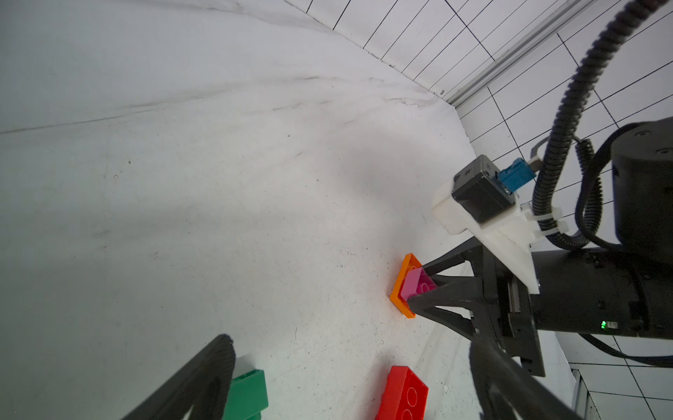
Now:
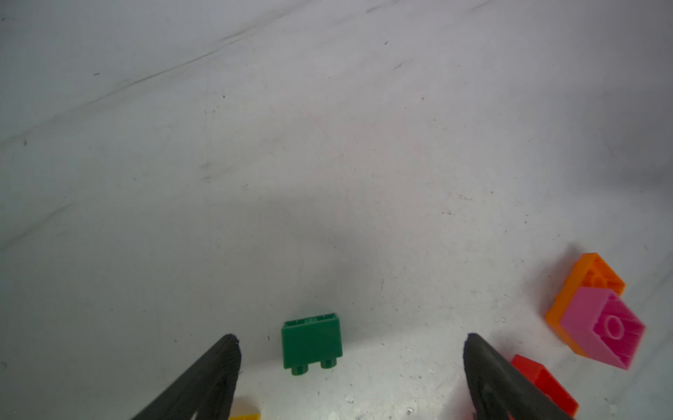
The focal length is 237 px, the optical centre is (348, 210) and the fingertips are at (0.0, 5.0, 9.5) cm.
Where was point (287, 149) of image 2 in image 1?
[203, 216]
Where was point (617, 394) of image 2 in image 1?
[446, 378]
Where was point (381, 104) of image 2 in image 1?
[287, 182]
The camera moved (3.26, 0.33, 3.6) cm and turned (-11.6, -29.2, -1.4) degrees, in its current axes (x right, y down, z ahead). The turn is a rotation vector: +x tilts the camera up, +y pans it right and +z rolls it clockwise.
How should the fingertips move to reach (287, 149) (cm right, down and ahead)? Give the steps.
Match in image 1: (203, 216)
Lens distortion: small
With the camera's turn undone = (203, 216) rotated by (11.6, 29.2, 1.4) degrees = (338, 168)
Shift in x = 338 − 287 = 51 px
Pixels from centre = 338 − 348 = -10 px
Depth = (focal length × move right − pixels from centre × move ahead) / shift = (237 × 3.26 − (-10) × 3.6) / 51 = (772.62 − (-36)) / 51 = 808.62 / 51 = 15.9 cm
Right of the camera ≈ -4.1 cm
Down from the camera ≈ -3.9 cm
Offset = (right, down, depth) − fingertips = (-4.1, -3.9, 15.9) − (0.0, 5.0, 9.5) = (-4.1, -8.9, 6.4) cm
Between the fingers? no
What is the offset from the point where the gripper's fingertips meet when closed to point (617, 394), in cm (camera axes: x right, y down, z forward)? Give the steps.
Match in image 1: (446, 378)
Lens distortion: small, but non-square pixels can throw off triangulation
Depth ≈ 17.3 cm
Right of the camera ≈ 19.8 cm
Down from the camera ≈ 12.7 cm
Offset = (right, down, depth) − fingertips = (19.8, 12.7, 17.3) − (0.0, 5.0, 9.5) = (19.8, 7.7, 7.8) cm
Between the fingers? no
